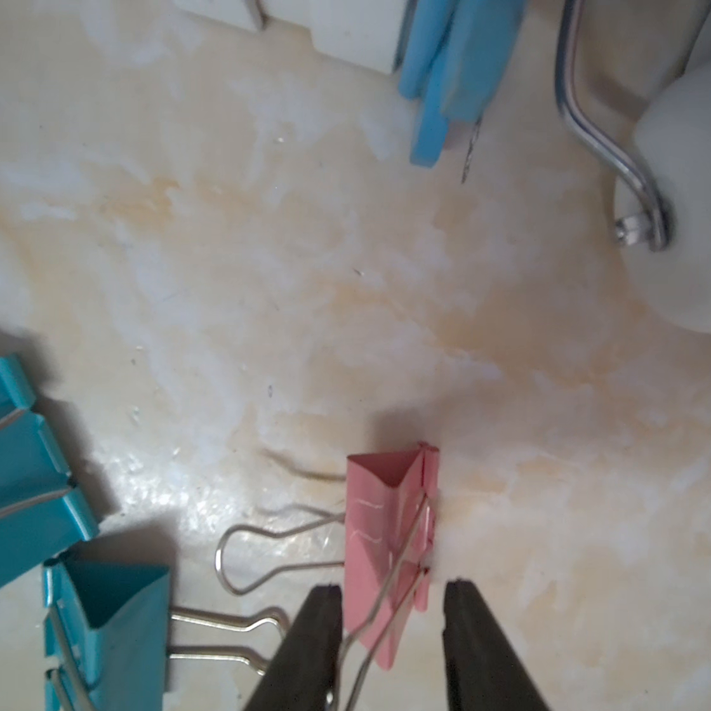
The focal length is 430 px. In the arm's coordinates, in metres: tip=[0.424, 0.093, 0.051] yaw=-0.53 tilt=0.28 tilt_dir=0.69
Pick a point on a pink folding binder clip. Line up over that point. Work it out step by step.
Pink folding binder clip: pixel (388, 527)
Where the gripper would land: (385, 584)
Gap right in the image: about 0.000 m
Gap up in the image: about 0.013 m
Image right, in the arm's axes = (cos(yaw), sin(yaw)) = (cos(-0.53), sin(-0.53)) = (0.863, -0.506)
Image up, in the arm's axes = (-sin(yaw), cos(yaw)) = (0.506, 0.863)
Move = gap right * image right + gap up * image up = 0.000 * (0.863, -0.506) + 0.013 * (0.506, 0.863) = (0.007, 0.011) m
New position = tip + move = (0.424, 0.093) + (0.007, 0.011) = (0.431, 0.104) m
Length of the move = sqrt(0.007^2 + 0.011^2) = 0.013 m
Already lined up (within 0.02 m)? 0.013 < 0.02, so yes
